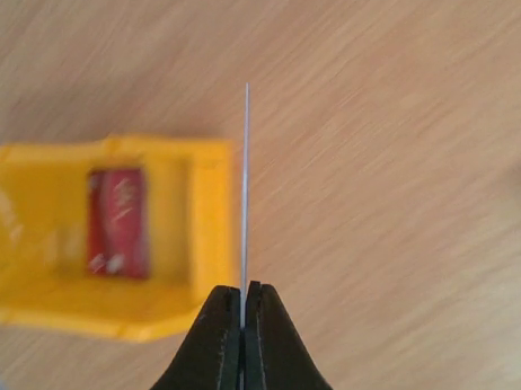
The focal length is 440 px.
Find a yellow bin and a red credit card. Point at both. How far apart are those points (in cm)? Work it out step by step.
Yellow bin: pixel (32, 278), depth ≈ 34.1 cm
Red credit card: pixel (116, 191), depth ≈ 34.8 cm
Difference across the image ≈ 9.3 cm
Depth difference = 34.8 − 34.1 = 0.7 cm
Straight-line distance = √(difference across the image² + depth difference²) = √(9.3² + 0.7²) = 9.3 cm
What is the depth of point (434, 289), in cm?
28.0
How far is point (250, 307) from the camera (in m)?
0.078
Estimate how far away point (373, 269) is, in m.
0.293
